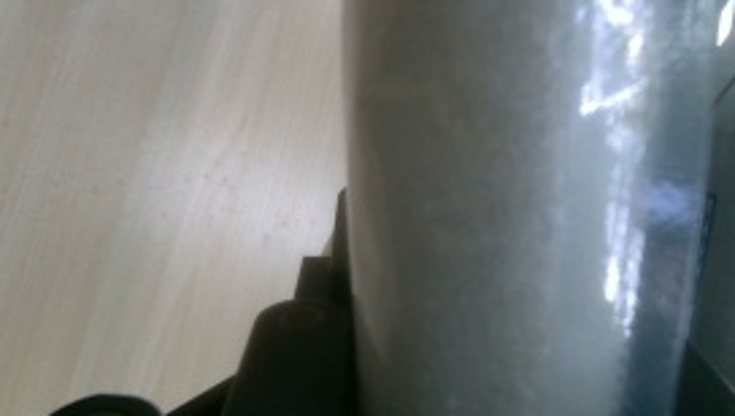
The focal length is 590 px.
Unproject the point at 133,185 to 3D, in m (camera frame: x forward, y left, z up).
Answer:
(0.259, 0.102, 0.010)

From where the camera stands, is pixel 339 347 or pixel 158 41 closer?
pixel 339 347

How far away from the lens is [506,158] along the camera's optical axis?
0.187ft

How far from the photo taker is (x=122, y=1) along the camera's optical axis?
0.228 meters

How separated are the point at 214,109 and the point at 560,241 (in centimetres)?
26.8

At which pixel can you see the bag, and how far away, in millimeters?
(520, 187), 57 millimeters

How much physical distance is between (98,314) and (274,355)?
0.709 feet

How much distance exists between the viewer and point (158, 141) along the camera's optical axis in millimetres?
267

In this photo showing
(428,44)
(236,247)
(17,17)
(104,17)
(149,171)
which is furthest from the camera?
(236,247)

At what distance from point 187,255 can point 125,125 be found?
89 mm

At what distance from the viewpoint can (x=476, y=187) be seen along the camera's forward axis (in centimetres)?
5.8

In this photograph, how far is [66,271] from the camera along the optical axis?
23.5 centimetres

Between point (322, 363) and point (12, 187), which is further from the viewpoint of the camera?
point (12, 187)

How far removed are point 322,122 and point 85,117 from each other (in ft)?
0.732

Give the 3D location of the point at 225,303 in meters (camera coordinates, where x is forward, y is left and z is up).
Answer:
(0.359, 0.086, -0.058)

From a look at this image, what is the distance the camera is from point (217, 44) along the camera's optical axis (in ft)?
0.953

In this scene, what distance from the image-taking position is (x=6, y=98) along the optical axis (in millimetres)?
193

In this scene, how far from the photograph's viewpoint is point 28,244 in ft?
0.703
